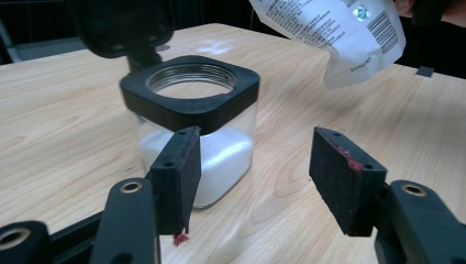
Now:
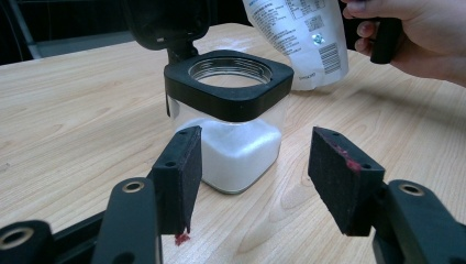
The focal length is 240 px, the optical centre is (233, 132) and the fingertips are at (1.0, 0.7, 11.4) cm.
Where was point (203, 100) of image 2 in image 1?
[159, 113]
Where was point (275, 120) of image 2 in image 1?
[243, 129]
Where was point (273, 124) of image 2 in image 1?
[242, 133]
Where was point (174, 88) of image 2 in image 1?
[130, 100]
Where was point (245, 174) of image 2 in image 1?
[213, 187]
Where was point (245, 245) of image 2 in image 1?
out of view
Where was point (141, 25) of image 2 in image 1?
[92, 32]
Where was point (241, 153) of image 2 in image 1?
[206, 166]
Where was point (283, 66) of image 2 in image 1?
[249, 72]
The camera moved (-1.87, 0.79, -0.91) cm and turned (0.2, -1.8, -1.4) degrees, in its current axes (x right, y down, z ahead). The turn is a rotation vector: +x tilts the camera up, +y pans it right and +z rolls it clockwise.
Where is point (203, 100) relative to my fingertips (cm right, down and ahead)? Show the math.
Match in image 1: (159, 113)
Lens distortion: small
Without the rotation = (159, 113) rotated by (-0.2, 1.8, 1.4) degrees = (168, 112)
Parallax in x = 168 - 203 = -35 px
Pixels from centre = 168 - 233 = -65 px
Depth = (focal length * move right - pixels from centre * move ahead) / parallax = (240 * (-1.87) - (-65) * (-0.91)) / (-35) = (-448.8 - 59.15) / (-35) = -507.95 / (-35) = 14.5 cm
Right of the camera = (x - centre x) * depth / focal length = (203 - 233) * 14.5 / 240 = -1.8 cm
Down from the camera = (y - centre y) * depth / focal length = (100 - 132) * 14.5 / 240 = -1.9 cm
Offset = (right, down, depth) - fingertips = (-1.8, -1.9, 14.5) - (1.0, 0.7, 11.4) = (-2.8, -2.6, 3.1) cm
Between the fingers? no
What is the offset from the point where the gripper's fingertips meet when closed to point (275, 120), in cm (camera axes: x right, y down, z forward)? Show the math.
Match in image 1: (243, 129)
Lens distortion: small
Without the rotation = (243, 129) rotated by (-0.2, 1.8, 1.4) degrees = (251, 130)
Parallax in x = 251 - 275 = -24 px
Pixels from centre = 251 - 233 = 18 px
Depth = (focal length * move right - pixels from centre * move ahead) / parallax = (240 * (-1.87) - 18 * (-0.91)) / (-24) = (-448.8 - (-16.38)) / (-24) = -432.42 / (-24) = 18.0 cm
Right of the camera = (x - centre x) * depth / focal length = (275 - 233) * 18.0 / 240 = 3.1 cm
Down from the camera = (y - centre y) * depth / focal length = (120 - 132) * 18.0 / 240 = -0.9 cm
Offset = (right, down, depth) - fingertips = (3.1, -0.9, 18.0) - (1.0, 0.7, 11.4) = (2.1, -1.6, 6.6) cm
Between the fingers? no
